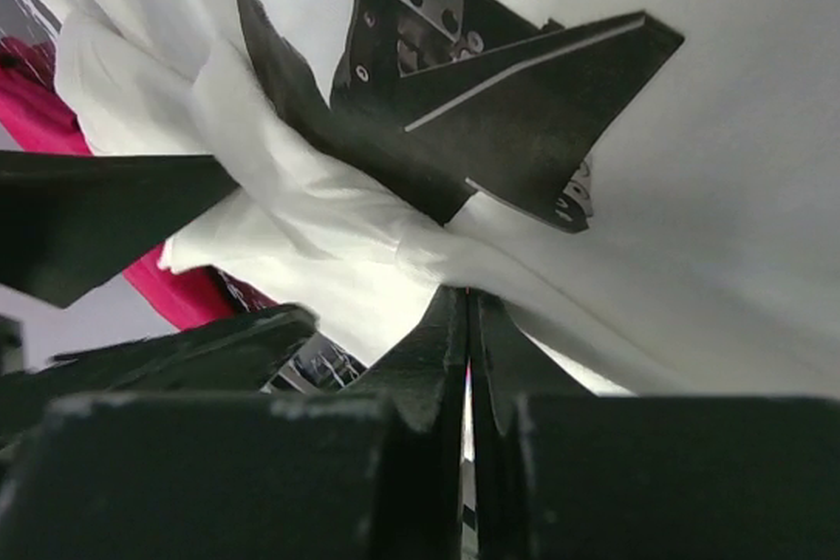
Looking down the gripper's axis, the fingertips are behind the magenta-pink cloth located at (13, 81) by 10.5in.
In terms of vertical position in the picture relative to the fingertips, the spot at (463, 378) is further down.
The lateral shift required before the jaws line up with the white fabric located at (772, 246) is 1.7in right.
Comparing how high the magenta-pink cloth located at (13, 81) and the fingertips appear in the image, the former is higher.
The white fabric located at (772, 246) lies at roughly 3.3in from the camera.
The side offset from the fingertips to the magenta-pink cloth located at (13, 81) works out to 12.9in left.
